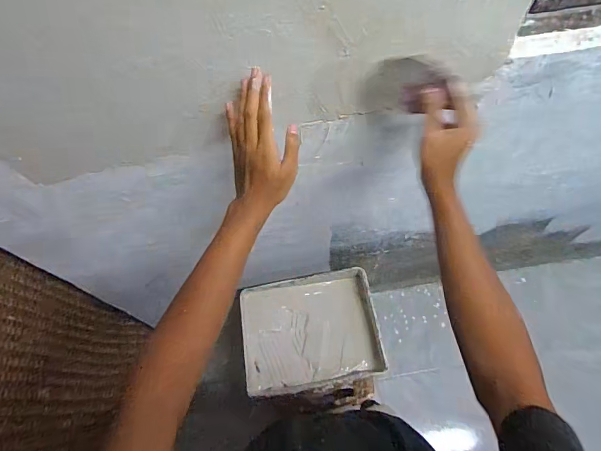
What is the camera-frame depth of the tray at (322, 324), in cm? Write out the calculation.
Edges: (243, 348), (377, 324)
Actual size across the view ≈ 36.7 cm
Size in the image = √((377 - 243)² + (348 - 324)²) = 136 px
Focal length ≈ 380 px
Distance from the camera = focal length × actual size / size in the image = 380 × 36.7 / 136 = 102.5 cm
